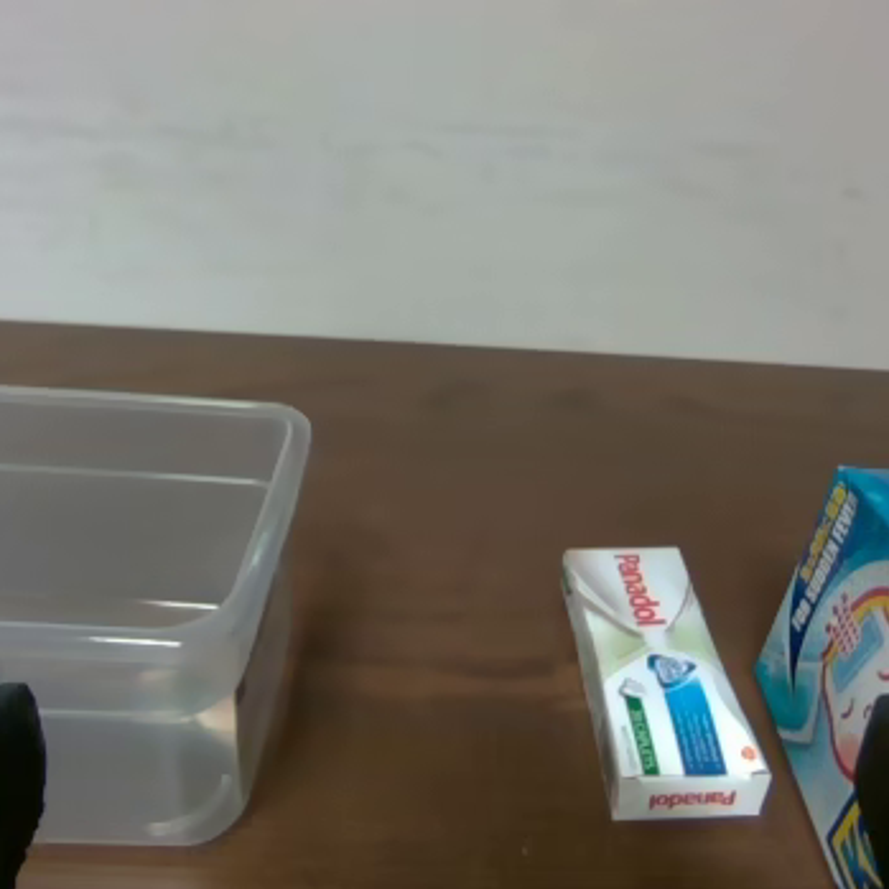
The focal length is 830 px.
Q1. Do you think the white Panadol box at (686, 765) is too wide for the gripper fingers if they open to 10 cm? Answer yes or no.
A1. no

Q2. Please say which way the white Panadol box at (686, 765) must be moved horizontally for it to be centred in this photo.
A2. left

